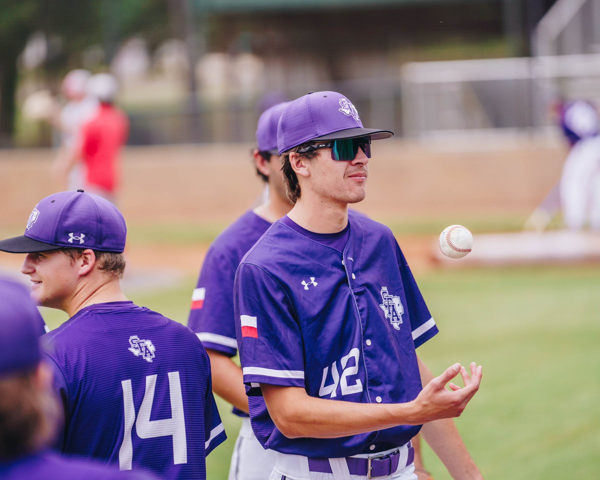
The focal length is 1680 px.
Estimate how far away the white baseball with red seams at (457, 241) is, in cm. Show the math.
Endpoints: (438, 241), (473, 241)
Actual size: about 13.3 cm
Size in the image = 473 - 438 = 35 px
Depth = focal length * actual size / size in the image = 1680 * 13.3 / 35 = 638.4 cm
